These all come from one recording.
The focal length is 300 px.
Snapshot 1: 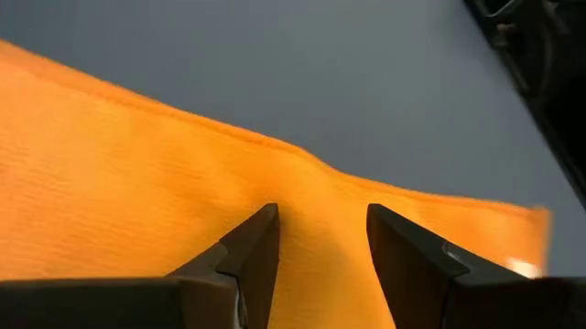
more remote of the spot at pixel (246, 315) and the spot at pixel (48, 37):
The spot at pixel (48, 37).
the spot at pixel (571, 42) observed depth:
9 inches.
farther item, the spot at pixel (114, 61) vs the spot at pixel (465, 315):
The spot at pixel (114, 61).
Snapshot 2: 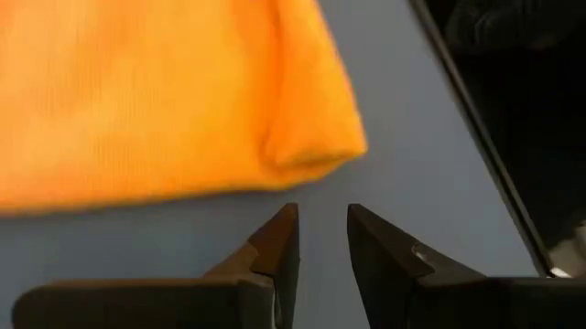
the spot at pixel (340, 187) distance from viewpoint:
6 inches.
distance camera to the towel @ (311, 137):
5 inches.
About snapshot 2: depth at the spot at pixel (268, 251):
3 inches.
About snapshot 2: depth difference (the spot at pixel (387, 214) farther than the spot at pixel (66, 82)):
2 inches.
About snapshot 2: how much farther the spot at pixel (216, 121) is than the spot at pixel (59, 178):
1 inch.
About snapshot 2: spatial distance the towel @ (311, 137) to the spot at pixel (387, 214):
3 inches.
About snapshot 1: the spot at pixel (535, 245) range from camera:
7 inches.
